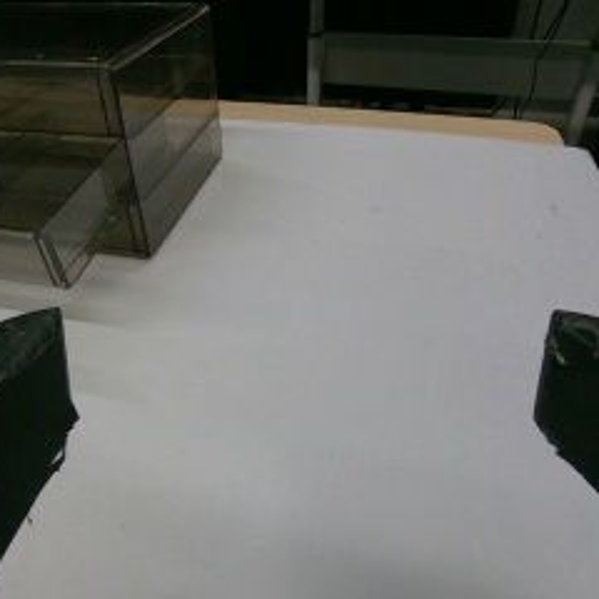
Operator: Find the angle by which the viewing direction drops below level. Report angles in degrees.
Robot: 40°
